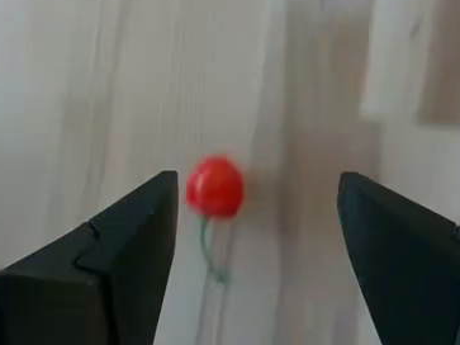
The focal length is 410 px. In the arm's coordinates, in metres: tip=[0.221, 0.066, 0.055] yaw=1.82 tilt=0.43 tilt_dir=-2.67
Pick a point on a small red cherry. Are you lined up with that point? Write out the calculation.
Small red cherry: pixel (214, 185)
Spot straight below the gripper: (270, 177)
Gap right in the image ≈ -0.022 m
Gap up in the image ≈ -0.002 m
Image right, in the arm's axes = (cos(yaw), sin(yaw)) = (cos(1.82), sin(1.82)) = (-0.247, 0.969)
Image up, in the arm's axes = (-sin(yaw), cos(yaw)) = (-0.969, -0.247)
Move = gap right · image right + gap up · image up = -0.022 · (-0.247, 0.969) + (-0.002) · (-0.969, -0.247) = (0.007, -0.021) m
Goal = tip + move = (0.221, 0.066) + (0.007, -0.021) = (0.228, 0.045) m
Length of the move = √(0.007² + (-0.021)²) = 0.022 m
Lined up (within 0.02 m)? 0.022 ≥ 0.02, so no
